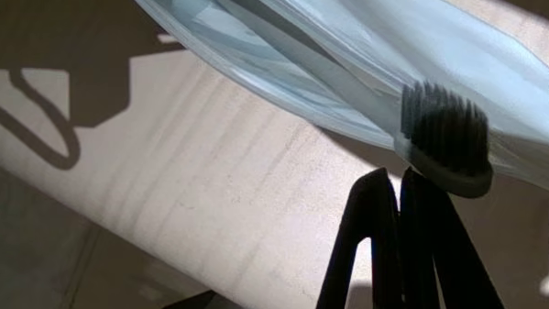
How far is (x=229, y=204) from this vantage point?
1.096ft

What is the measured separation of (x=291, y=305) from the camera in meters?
0.32

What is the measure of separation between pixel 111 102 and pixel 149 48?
39 millimetres

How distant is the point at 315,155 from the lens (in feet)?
1.05

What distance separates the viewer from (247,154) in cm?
33.3

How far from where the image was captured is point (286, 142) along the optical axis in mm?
327

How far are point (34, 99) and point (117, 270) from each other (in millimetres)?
949

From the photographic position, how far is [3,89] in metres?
0.38

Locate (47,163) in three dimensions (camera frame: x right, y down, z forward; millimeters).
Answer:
(-134, 6, 372)

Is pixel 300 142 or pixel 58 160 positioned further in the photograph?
pixel 58 160

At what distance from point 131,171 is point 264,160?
81 millimetres

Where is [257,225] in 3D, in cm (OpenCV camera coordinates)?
(-0.9, 3.9, 32.8)

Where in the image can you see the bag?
[544,126]

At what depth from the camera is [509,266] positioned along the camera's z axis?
0.920ft

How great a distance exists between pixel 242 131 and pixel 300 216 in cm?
5.8

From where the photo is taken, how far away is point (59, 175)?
369 millimetres
